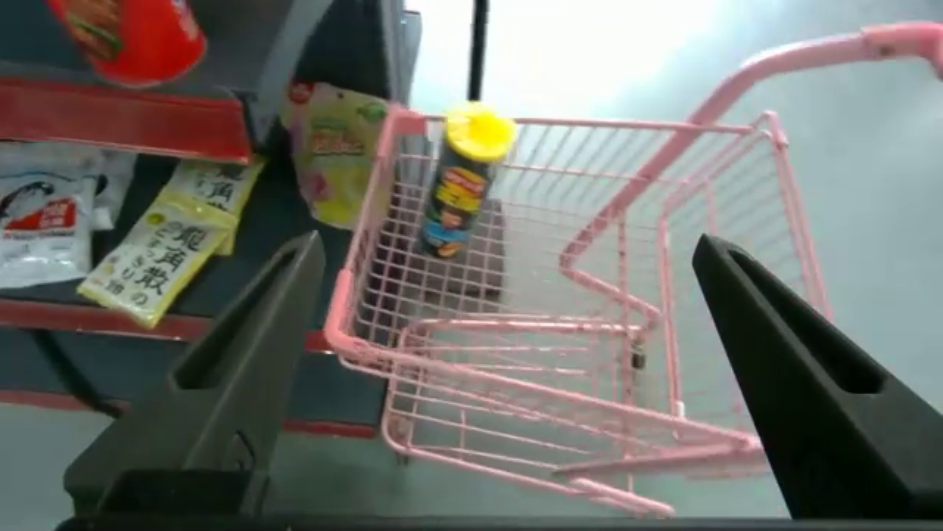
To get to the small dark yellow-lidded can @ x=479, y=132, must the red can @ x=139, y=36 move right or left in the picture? right
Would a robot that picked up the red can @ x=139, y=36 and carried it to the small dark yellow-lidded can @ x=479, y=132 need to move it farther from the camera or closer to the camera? farther
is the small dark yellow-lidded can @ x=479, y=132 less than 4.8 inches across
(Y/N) Y
